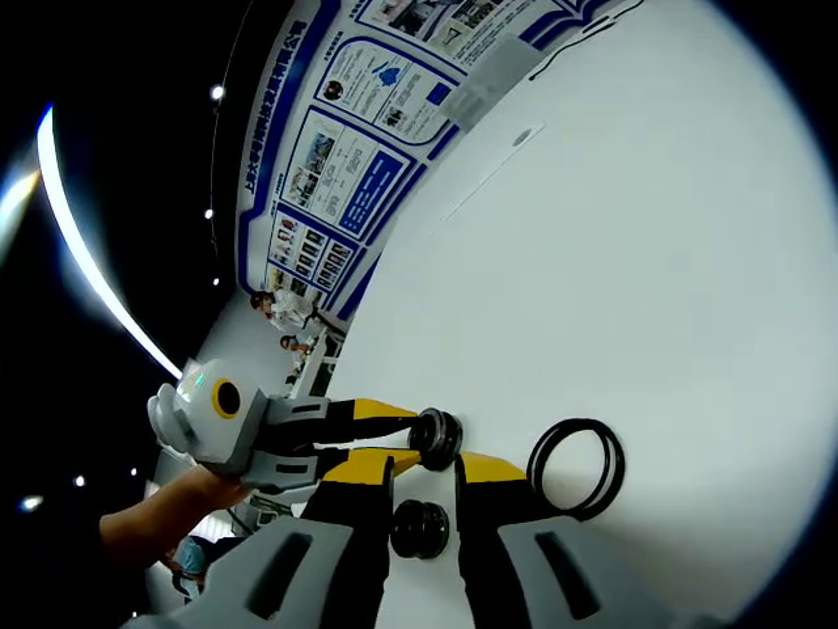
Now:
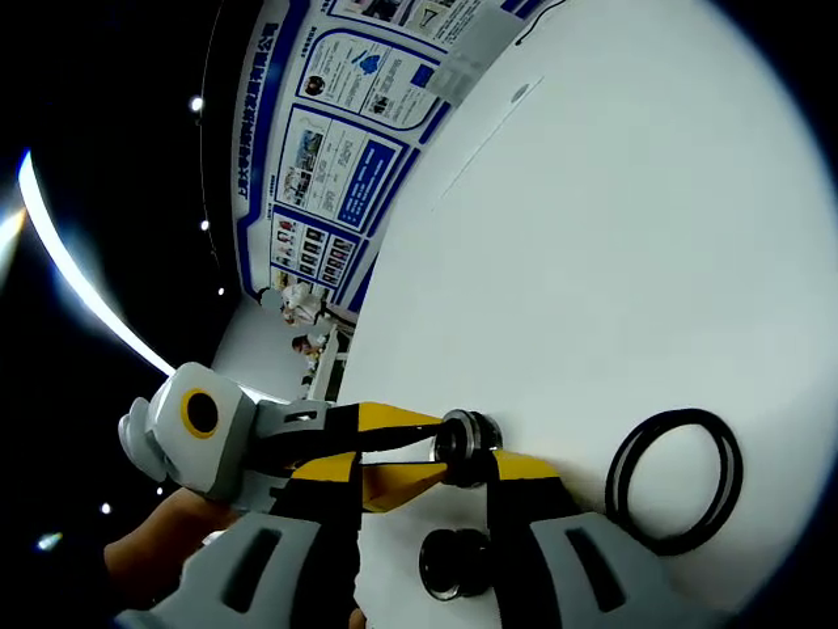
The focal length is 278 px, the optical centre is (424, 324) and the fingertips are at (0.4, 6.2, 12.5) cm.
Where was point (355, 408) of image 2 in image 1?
[352, 403]
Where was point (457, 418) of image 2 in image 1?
[430, 414]
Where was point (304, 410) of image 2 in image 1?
[309, 404]
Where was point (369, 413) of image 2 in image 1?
[362, 407]
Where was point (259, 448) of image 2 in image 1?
[269, 433]
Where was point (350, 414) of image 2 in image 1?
[347, 408]
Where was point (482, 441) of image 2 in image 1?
[446, 432]
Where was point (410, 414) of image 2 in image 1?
[394, 409]
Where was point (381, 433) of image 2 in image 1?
[370, 421]
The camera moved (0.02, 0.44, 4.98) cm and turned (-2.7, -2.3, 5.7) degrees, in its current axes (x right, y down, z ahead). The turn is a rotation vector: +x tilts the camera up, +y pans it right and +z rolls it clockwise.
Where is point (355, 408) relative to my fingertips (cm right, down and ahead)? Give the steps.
In image 1: (352, 403)
Lens distortion: small
Without the rotation = (352, 403) rotated by (2.7, 2.3, -5.7) degrees = (372, 394)
Disparity in x = 372 - 355 = 17 px
Pixels from centre = 372 - 424 = -52 px
Depth = (focal length * move right - pixels from centre * move ahead) / disparity = (278 * 0.02 - (-52) * 4.98) / 17 = (5.56 - (-258.96)) / 17 = 264.52 / 17 = 15.6 cm
Right of the camera ≈ -4.1 cm
Down from the camera ≈ 4.9 cm
From the fingertips = (right, down, depth) - fingertips = (-4.1, 4.9, 15.6) - (0.4, 6.2, 12.5) = (-4.5, -1.3, 3.1) cm
Between the fingers? no
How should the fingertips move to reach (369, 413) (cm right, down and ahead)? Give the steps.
In image 1: (362, 407)
Lens distortion: small
Without the rotation = (362, 407) rotated by (2.7, 2.3, -5.7) degrees = (382, 397)
Disparity in y = 397 - 413 = -16 px
Pixels from centre = 397 - 324 = 73 px
Depth = (focal length * move down - pixels from centre * move ahead) / disparity = (278 * 0.44 - 73 * 4.98) / (-16) = (122.32 - 363.54) / (-16) = -241.22 / (-16) = 15.1 cm
Right of the camera ≈ -3.1 cm
Down from the camera ≈ 5.1 cm
From the fingertips = (right, down, depth) - fingertips = (-3.1, 5.1, 15.1) - (0.4, 6.2, 12.5) = (-3.5, -1.1, 2.6) cm
Between the fingers? no
